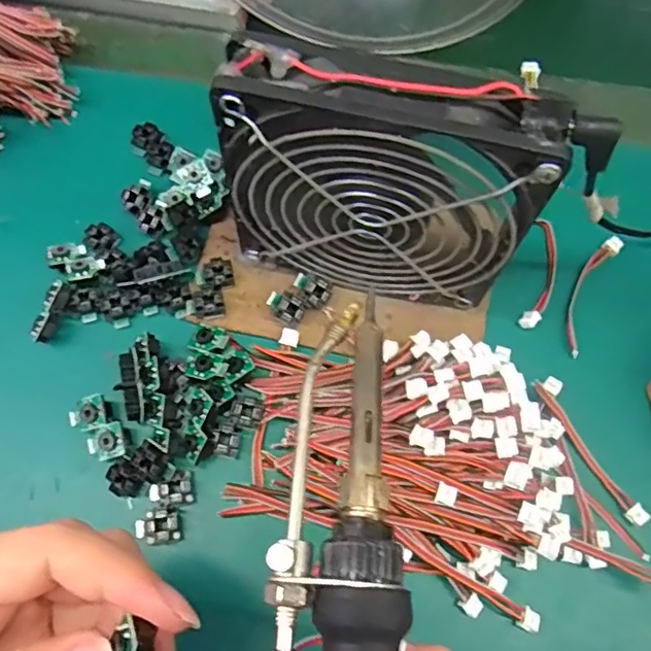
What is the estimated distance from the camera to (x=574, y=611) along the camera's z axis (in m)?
0.254

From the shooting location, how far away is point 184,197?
0.309 metres

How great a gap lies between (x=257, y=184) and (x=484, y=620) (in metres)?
0.201

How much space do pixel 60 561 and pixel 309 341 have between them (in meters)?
0.160

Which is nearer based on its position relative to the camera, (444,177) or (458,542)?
(444,177)

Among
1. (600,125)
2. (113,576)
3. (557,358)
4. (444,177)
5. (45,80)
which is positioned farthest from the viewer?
(45,80)

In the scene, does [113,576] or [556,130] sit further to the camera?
[556,130]

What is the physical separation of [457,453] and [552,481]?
4.8cm

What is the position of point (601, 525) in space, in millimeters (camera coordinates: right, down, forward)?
(120, 87, 261)

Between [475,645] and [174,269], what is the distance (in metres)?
0.214

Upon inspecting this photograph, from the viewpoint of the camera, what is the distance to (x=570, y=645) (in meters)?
0.249

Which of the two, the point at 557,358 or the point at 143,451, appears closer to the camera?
the point at 143,451

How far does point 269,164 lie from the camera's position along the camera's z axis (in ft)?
0.722

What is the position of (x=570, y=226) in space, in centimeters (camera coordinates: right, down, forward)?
(13.0, -5.3, 31.8)

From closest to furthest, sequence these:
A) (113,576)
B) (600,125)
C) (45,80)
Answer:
(113,576) → (600,125) → (45,80)

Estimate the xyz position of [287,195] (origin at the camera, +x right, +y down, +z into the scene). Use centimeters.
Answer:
(-1.5, -5.1, 23.5)

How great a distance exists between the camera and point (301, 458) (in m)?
0.150

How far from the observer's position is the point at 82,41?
1.179 feet

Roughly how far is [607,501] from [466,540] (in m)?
0.072

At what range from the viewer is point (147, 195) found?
1.024 ft

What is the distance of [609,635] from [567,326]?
0.138 metres

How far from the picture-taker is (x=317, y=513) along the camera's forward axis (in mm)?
256

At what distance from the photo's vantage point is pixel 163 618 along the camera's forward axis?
0.146 metres
